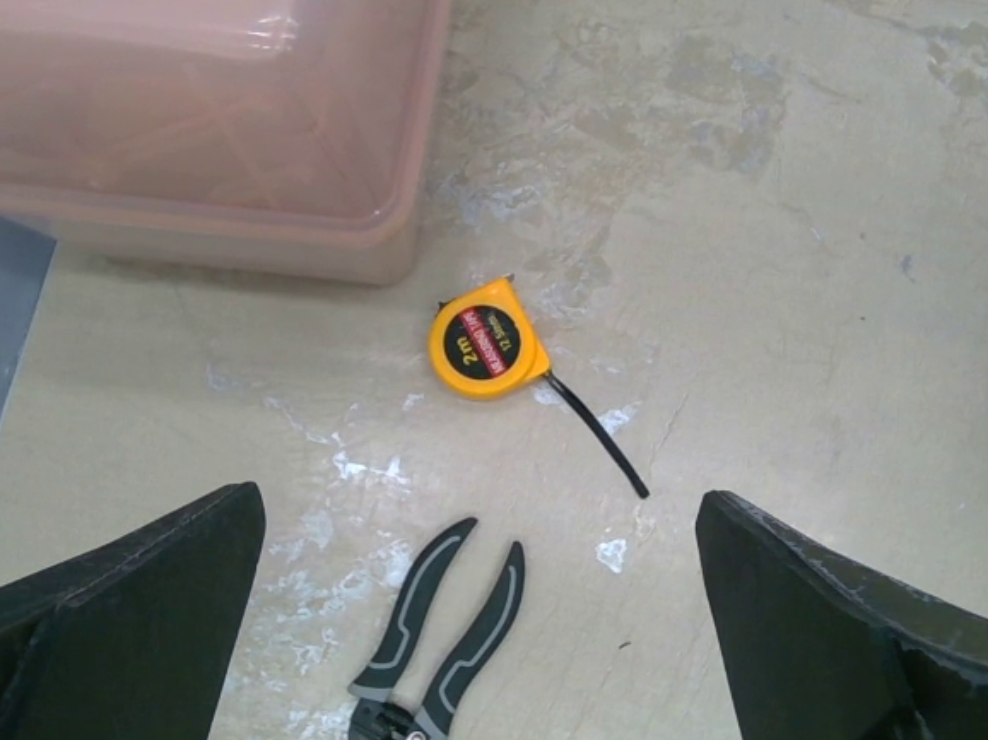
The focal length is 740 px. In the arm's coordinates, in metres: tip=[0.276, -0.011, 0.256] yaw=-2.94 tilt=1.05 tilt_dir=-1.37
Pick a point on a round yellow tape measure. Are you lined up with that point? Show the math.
Round yellow tape measure: pixel (488, 354)
Spot straight below the gripper: (498, 525)
Gap right in the picture ≈ -0.006 m
Gap up in the picture ≈ 0.088 m
Picture right, in the arm's axes = (cos(yaw), sin(yaw)) = (cos(-2.94), sin(-2.94)) = (-0.980, -0.200)
Picture up, in the arm's axes = (-sin(yaw), cos(yaw)) = (0.200, -0.980)
Move = gap right * picture right + gap up * picture up = -0.006 * (-0.980, -0.200) + 0.088 * (0.200, -0.980) = (0.023, -0.085) m
Goal = tip + move = (0.276, -0.011) + (0.023, -0.085) = (0.299, -0.096) m
Length of the move = sqrt(0.023^2 + (-0.085)^2) = 0.088 m
Lined up (within 0.02 m)? 0.088 >= 0.02, so no
